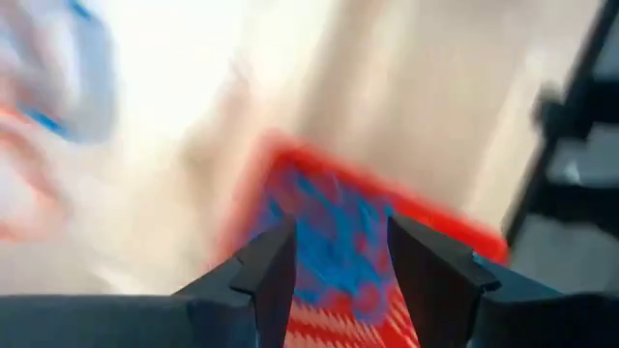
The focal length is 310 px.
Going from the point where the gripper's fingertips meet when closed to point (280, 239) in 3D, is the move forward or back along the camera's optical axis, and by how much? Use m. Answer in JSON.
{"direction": "back", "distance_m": 0.026}

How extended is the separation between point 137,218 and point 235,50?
4.56 inches

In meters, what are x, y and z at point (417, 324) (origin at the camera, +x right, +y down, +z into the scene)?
(0.028, 0.039, 0.083)

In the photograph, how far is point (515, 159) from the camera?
0.774ft

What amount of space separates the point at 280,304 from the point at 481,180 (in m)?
0.205

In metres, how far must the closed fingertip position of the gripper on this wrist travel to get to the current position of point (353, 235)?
0.107

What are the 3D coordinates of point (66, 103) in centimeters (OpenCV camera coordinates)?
(-13.3, -4.0, 16.7)

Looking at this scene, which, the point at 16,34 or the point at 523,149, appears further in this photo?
the point at 523,149

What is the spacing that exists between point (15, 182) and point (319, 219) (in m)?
0.173

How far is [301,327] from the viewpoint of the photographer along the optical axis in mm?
198

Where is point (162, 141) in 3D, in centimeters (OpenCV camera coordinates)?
(-8.7, -2.1, 18.2)

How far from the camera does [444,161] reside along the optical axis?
0.223 m

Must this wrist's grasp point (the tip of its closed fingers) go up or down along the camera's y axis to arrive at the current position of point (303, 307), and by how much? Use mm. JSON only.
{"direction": "down", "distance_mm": 70}

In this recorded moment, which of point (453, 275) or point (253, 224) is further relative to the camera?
point (253, 224)

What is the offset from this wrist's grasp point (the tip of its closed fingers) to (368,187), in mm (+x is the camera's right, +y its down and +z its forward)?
(27, -12, 101)

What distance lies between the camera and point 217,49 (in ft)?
0.583

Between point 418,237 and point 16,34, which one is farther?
point 16,34

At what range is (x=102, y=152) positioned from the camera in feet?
0.577

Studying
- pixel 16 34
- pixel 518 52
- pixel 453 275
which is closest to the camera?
pixel 453 275

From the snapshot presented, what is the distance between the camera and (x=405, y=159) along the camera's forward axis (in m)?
0.217

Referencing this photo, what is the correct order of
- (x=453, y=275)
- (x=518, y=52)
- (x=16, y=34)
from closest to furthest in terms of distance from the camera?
(x=453, y=275) → (x=16, y=34) → (x=518, y=52)

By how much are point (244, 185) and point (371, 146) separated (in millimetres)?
87

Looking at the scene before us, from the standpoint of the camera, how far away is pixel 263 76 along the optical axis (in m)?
0.186

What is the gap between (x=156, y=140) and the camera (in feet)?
0.593

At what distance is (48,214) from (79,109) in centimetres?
6.3

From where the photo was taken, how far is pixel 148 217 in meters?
0.189

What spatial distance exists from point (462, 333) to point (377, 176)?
0.512 ft
